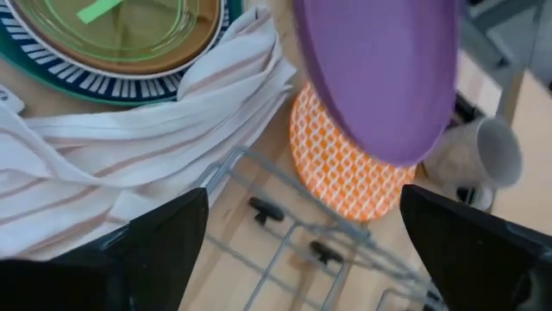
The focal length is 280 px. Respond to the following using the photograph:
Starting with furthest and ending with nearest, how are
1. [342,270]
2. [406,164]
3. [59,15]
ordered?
[342,270] → [59,15] → [406,164]

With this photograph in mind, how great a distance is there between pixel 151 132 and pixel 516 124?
70.6cm

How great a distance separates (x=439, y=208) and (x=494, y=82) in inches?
26.09

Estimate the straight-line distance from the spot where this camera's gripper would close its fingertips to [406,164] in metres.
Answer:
0.113

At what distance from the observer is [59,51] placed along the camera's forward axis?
24.6 centimetres

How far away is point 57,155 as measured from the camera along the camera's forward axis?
22.1 cm

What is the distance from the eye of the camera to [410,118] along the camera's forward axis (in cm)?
22.2

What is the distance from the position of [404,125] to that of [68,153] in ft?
0.932

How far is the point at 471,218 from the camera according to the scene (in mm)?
74

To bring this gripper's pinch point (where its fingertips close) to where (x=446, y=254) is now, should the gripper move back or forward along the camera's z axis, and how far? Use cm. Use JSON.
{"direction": "back", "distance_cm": 2.8}

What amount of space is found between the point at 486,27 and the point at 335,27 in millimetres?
2457

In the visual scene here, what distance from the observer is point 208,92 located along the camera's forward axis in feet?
0.892

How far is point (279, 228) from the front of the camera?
340mm

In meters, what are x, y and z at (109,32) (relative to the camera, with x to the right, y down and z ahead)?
(-0.163, -0.120, 0.271)

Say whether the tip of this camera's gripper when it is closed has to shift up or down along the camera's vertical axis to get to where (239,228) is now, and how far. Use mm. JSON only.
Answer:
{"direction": "down", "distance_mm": 65}

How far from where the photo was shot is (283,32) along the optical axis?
0.395 m

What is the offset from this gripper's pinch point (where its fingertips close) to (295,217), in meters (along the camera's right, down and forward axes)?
(0.013, 0.059, 0.242)

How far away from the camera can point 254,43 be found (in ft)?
0.983

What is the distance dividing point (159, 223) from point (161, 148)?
204 mm

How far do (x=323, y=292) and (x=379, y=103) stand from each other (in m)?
0.254

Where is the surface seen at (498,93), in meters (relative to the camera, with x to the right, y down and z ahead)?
(0.464, -0.128, 0.577)

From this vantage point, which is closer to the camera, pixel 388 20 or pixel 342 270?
pixel 388 20

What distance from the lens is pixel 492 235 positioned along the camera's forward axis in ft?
0.216

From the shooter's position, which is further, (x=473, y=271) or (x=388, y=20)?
(x=388, y=20)

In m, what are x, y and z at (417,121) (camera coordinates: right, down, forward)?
(0.113, -0.027, 0.223)

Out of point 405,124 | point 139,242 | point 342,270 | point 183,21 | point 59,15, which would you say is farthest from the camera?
point 342,270

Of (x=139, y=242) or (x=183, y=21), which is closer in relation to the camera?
(x=139, y=242)
